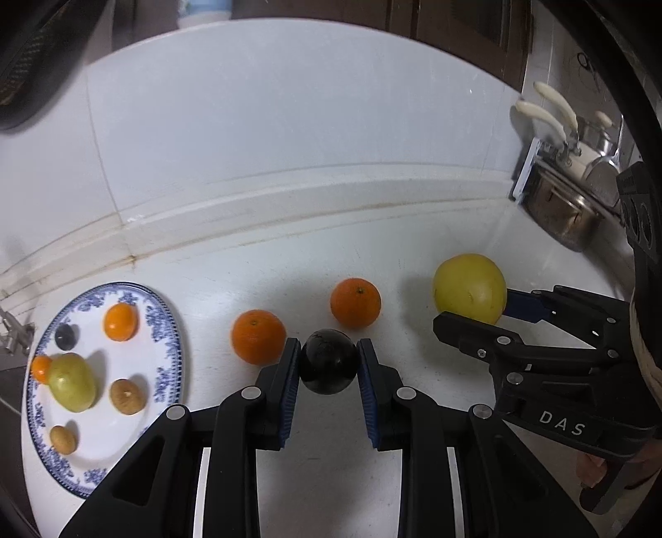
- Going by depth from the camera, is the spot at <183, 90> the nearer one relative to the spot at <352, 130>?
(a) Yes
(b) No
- a
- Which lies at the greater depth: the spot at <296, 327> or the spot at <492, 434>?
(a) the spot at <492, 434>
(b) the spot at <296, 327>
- b
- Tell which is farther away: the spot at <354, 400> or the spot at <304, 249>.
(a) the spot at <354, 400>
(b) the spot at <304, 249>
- b
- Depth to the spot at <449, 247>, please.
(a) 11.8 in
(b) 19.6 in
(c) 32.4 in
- a
